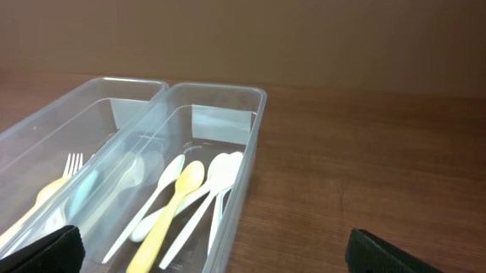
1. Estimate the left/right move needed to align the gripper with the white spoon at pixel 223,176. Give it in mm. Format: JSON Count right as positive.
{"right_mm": 9}
